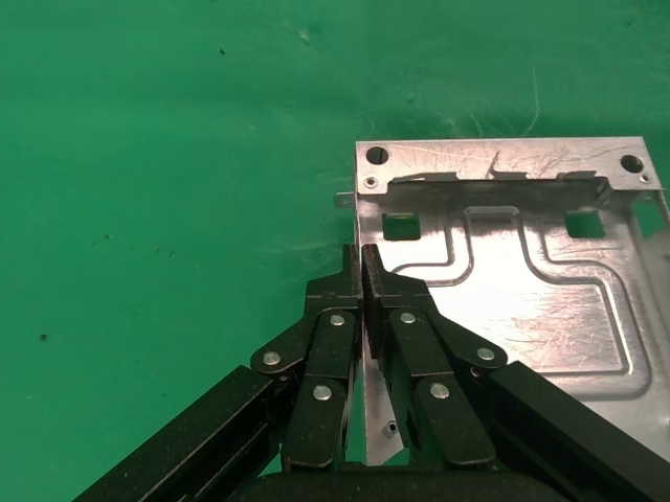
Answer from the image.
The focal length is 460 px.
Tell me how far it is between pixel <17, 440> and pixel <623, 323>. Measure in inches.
10.4 in
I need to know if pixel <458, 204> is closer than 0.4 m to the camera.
yes
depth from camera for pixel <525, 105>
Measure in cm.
19.8 cm
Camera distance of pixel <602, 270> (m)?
0.169 m
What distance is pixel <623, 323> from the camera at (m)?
0.161 m
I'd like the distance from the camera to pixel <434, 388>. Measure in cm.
8.7 cm
